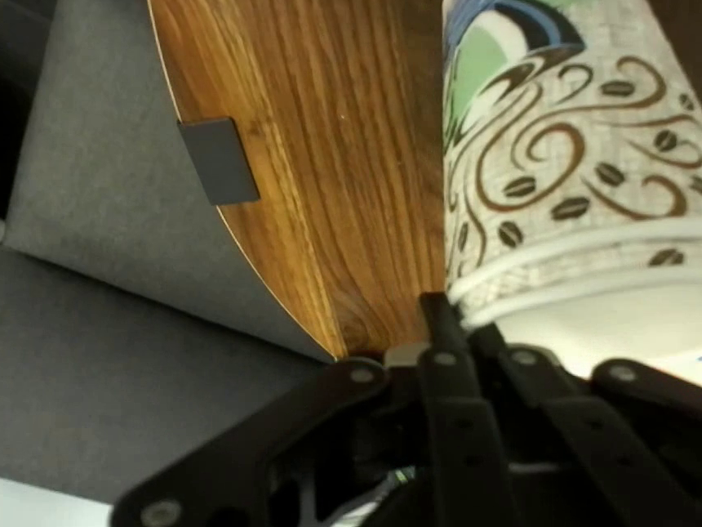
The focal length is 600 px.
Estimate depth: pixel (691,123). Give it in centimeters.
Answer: Around 13.9 centimeters.
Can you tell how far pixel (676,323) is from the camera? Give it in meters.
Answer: Around 0.164 meters.
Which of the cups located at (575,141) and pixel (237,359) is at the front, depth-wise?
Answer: The cups located at (575,141).
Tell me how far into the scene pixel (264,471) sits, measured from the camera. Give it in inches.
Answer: Around 3.7 inches.
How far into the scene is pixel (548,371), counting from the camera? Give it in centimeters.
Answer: Around 12.2 centimeters.
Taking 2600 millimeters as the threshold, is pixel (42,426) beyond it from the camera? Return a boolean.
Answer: False
